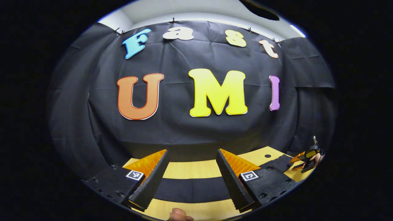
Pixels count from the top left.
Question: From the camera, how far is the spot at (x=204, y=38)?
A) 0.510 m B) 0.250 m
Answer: A)

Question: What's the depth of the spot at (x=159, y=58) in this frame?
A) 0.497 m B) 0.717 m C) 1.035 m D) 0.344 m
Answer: A)

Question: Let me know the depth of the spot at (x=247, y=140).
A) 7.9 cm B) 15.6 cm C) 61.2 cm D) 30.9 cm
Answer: C)

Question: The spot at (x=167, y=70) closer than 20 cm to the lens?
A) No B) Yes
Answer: A)

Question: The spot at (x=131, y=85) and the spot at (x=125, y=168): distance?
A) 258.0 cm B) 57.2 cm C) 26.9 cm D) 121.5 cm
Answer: B)

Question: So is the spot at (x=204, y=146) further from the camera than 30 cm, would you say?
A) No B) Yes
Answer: B)

